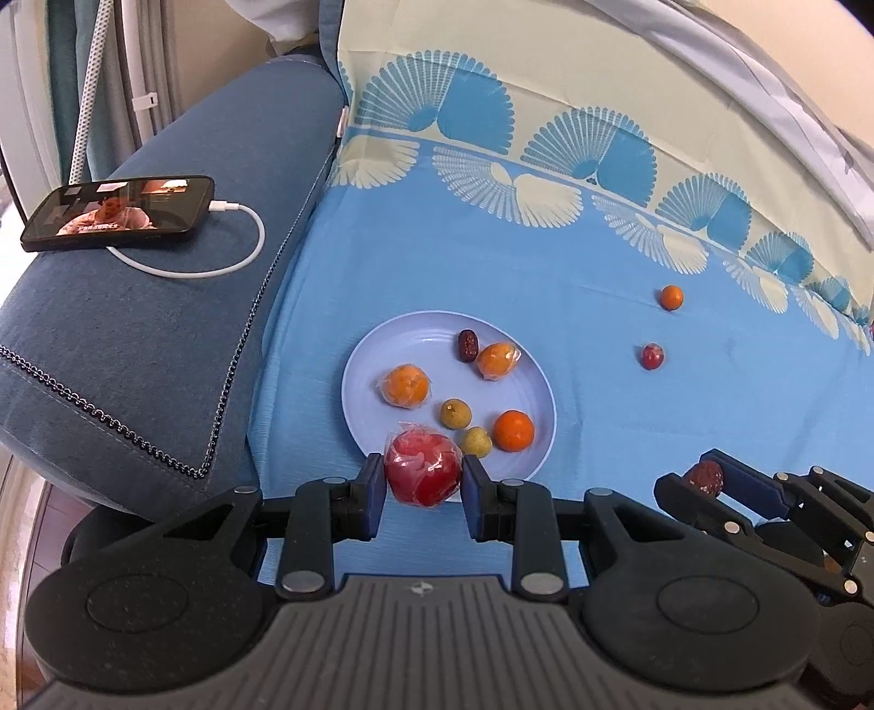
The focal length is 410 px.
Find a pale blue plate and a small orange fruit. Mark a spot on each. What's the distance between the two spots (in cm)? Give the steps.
Pale blue plate: at (423, 338), depth ≈ 40.5 cm
Small orange fruit: at (514, 430), depth ≈ 34.3 cm
Difference across the image ≈ 11.4 cm
Depth difference = 40.5 - 34.3 = 6.2 cm
Distance = √(difference across the image² + depth difference²) = √(11.4² + 6.2²) = 13.0 cm
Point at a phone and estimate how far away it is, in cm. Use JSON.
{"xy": [137, 210], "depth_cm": 22.1}
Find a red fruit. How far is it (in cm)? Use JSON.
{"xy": [423, 462], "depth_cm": 13.8}
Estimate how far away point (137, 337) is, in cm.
20.3
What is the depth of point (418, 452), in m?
0.141
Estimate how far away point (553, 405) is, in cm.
36.7
